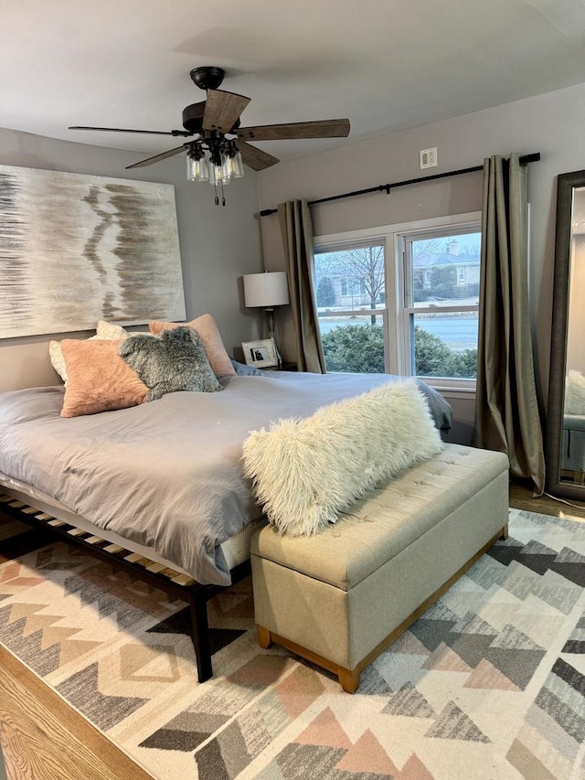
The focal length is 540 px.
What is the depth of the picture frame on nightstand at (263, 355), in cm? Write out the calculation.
Edge pixels: (243, 353), (278, 353)
Actual size ≈ 28.9 cm
Apparent size = 278 − 243 = 35 px
Depth = focal length × actual size ÷ apparent size = 540 × 28.9 ÷ 35 = 445.9 cm
